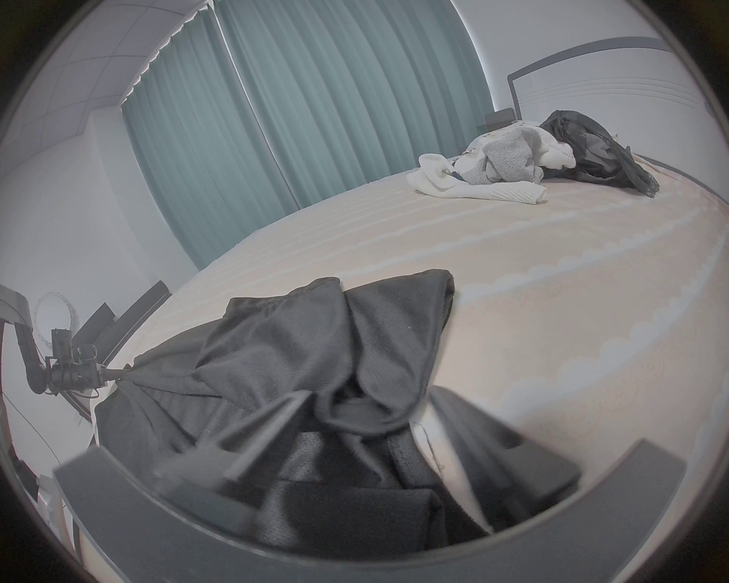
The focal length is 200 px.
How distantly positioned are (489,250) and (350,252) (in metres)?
0.171

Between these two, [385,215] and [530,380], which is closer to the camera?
[530,380]

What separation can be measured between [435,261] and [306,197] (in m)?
1.589

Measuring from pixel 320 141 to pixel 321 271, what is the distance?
147.3cm

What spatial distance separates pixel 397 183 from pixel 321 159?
0.986m

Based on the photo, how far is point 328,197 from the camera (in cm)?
147.2

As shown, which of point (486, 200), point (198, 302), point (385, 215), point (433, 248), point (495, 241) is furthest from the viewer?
point (198, 302)

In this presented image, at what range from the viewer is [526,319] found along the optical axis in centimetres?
9.5

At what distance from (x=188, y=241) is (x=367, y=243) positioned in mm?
2500

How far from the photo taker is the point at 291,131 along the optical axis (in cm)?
115.8

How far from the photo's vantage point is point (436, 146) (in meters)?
1.206

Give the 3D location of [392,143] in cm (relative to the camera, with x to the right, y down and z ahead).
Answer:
(20.5, -107.7, 121.4)

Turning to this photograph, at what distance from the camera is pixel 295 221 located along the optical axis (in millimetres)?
814

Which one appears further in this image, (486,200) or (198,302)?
(198,302)

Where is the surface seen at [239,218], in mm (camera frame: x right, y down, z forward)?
(-1169, -685, 1593)

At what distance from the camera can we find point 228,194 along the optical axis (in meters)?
1.438

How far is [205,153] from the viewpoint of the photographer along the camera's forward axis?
1180 mm

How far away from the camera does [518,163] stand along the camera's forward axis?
0.201 m

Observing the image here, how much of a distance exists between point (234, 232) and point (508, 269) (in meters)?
2.157

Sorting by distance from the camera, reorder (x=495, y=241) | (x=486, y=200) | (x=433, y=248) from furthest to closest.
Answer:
(x=486, y=200), (x=433, y=248), (x=495, y=241)

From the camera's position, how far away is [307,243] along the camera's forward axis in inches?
15.74

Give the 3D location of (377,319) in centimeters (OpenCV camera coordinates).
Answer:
(0.9, 2.0, 13.9)
